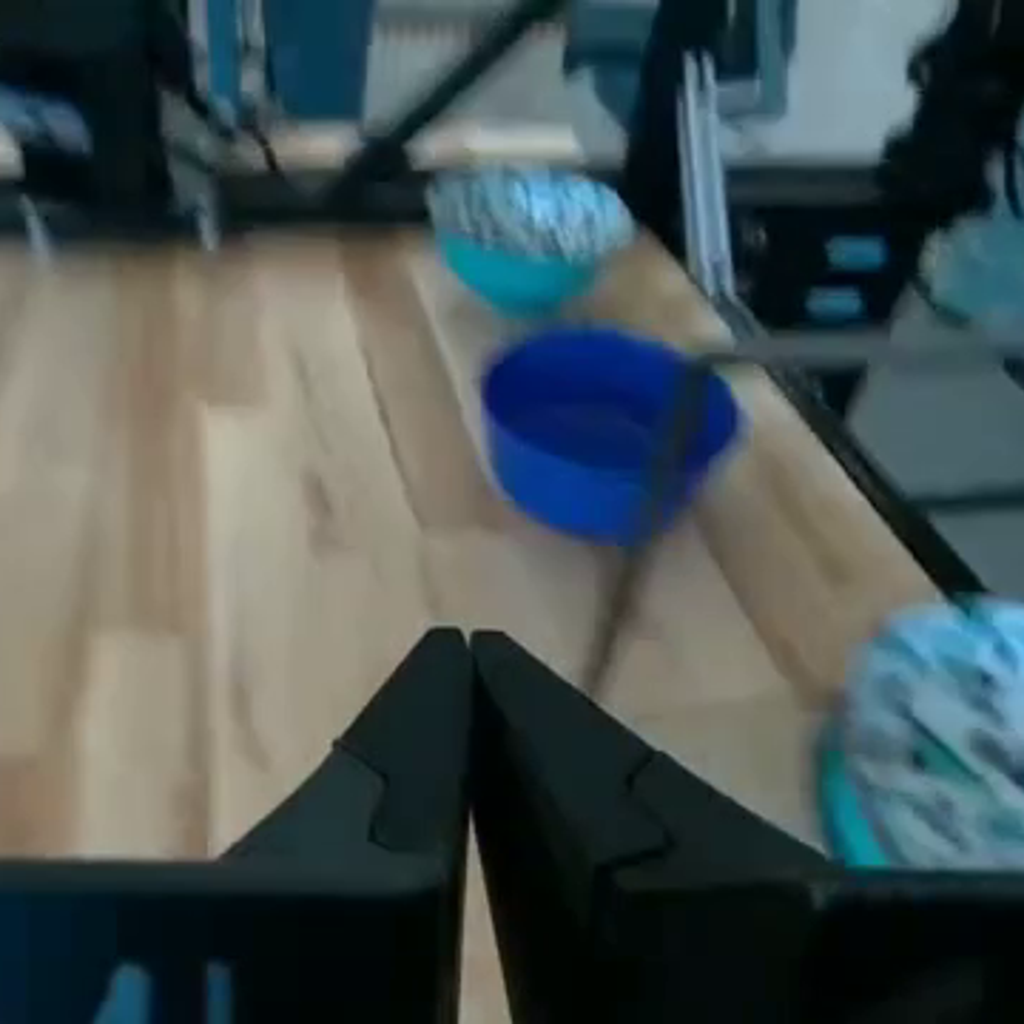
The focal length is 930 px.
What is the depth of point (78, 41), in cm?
50.5
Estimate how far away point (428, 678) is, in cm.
9.0
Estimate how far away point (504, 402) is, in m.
0.436
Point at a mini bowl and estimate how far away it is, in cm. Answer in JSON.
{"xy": [499, 246], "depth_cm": 49.6}
